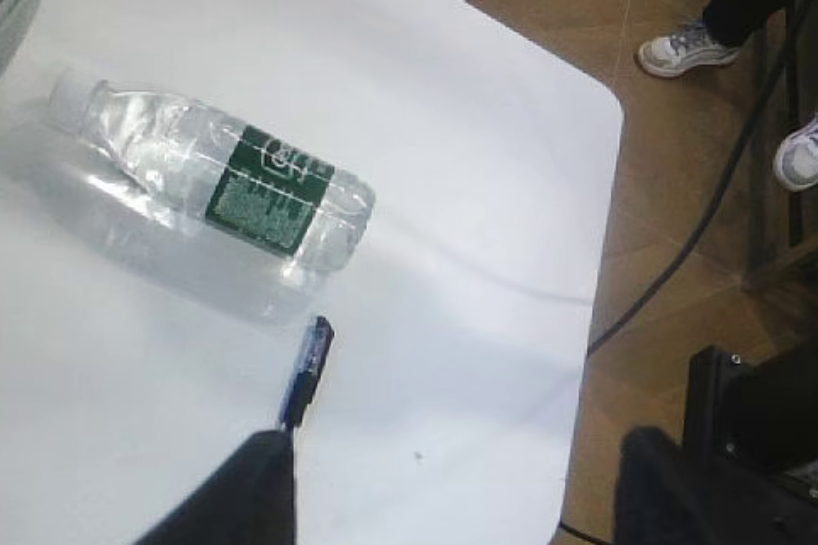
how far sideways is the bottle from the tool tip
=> Left by 13.0 cm.
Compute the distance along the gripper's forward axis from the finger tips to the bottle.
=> About 33.9 cm.
